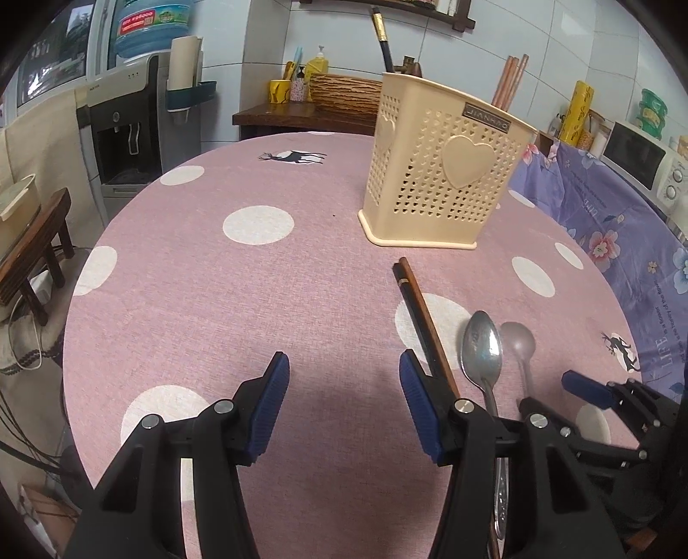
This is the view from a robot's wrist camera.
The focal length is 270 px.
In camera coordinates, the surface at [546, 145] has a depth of 84.8 cm.
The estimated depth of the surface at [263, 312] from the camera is 17.3 cm.
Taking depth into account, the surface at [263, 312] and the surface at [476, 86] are 130.1 cm apart.
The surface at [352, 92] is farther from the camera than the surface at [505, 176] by 41.4 cm.
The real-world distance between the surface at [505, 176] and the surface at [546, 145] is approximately 119.5 cm.
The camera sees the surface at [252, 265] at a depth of 20.2 cm.
